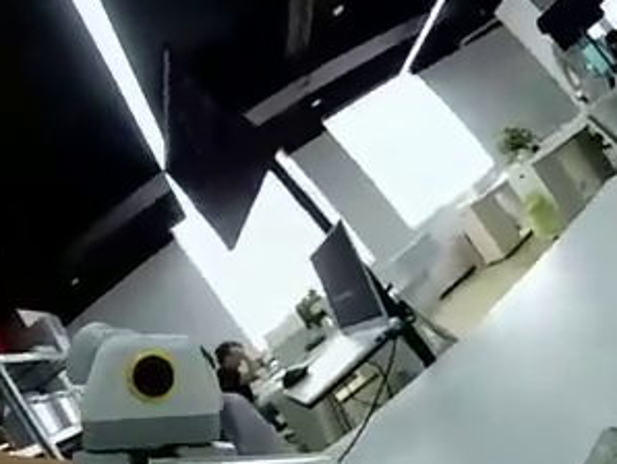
The spot at (46,396) has a depth from the camera of 2.06 m.
The z-distance from the camera to the spot at (452,293) is 4.63 m.
In the real scene, the spot at (353,322) and the spot at (493,336) are separated by 0.43 m, point to point.
The spot at (309,309) is at a depth of 2.93 m.
